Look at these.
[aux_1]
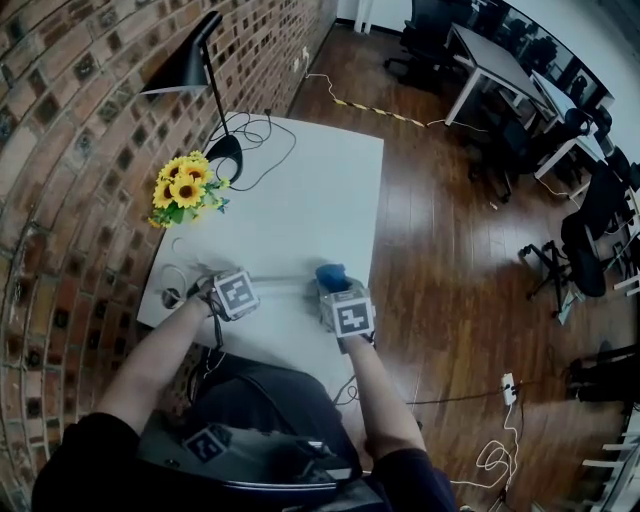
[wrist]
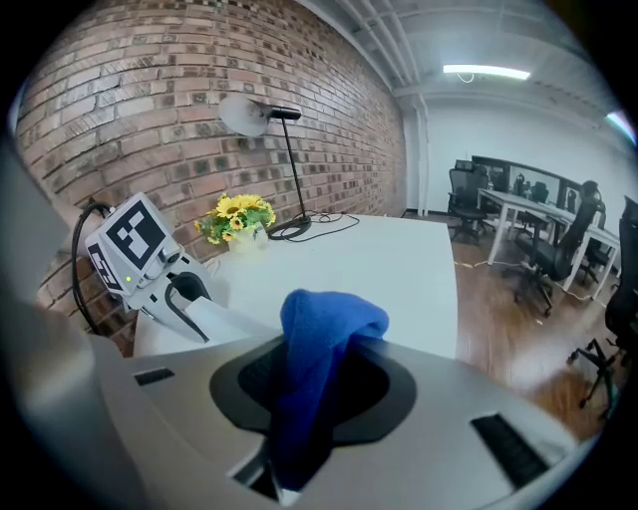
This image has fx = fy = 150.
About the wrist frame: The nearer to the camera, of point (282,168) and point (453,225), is point (282,168).
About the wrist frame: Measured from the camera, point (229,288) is 28.5 cm away.
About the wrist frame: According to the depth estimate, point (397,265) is 27.7 cm from the camera.
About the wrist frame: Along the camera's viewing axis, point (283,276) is 30.1 cm out.
